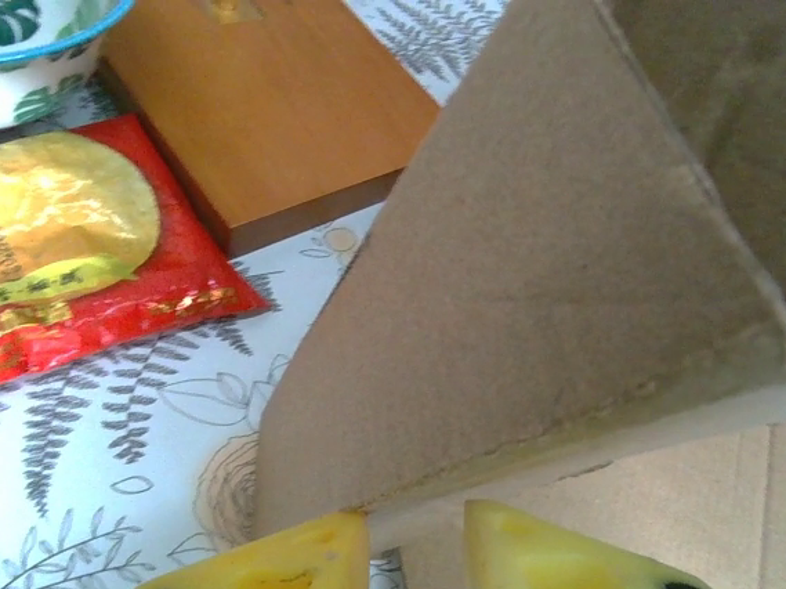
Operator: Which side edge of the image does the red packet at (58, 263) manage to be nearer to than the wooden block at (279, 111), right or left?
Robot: left
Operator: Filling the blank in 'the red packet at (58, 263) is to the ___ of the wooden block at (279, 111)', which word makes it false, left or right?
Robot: right
